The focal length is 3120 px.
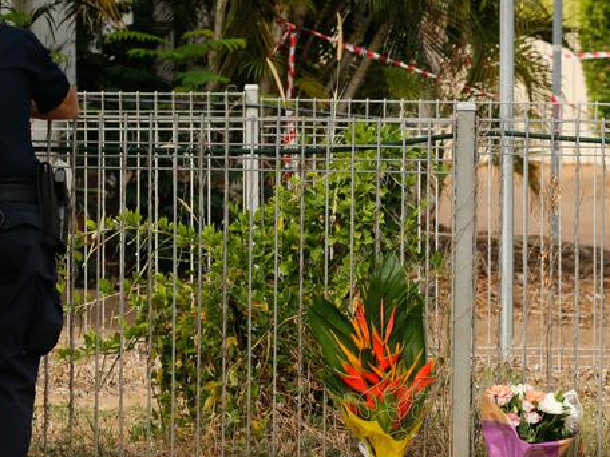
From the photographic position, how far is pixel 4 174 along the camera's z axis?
426 inches

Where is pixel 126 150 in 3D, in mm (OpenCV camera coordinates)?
(-724, -317, 12638)

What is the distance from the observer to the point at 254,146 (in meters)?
12.7

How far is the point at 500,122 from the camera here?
13.0 meters

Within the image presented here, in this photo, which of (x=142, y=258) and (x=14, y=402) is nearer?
(x=14, y=402)

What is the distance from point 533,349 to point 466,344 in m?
8.71

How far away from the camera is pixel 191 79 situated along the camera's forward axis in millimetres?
28109

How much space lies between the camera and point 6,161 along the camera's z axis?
1080 centimetres

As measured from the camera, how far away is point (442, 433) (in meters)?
13.1

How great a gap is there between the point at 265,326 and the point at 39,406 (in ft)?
7.27

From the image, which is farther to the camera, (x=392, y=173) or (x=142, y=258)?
(x=142, y=258)

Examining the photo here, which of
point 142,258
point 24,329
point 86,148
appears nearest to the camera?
point 24,329

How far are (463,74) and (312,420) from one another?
18272 millimetres

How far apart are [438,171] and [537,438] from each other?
1.38 meters

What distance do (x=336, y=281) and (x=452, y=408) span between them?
1129 millimetres

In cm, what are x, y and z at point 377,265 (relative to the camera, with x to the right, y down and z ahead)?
(30, 15, 1276)

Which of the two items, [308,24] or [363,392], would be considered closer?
[363,392]

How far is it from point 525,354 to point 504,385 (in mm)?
617

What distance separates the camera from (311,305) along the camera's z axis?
12.9 m

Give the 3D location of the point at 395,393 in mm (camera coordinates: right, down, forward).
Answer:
(358, 656, 12384)

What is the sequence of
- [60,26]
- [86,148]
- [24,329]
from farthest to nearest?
[60,26]
[86,148]
[24,329]

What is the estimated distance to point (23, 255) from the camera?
10.8 meters

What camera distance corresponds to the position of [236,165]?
22197 millimetres
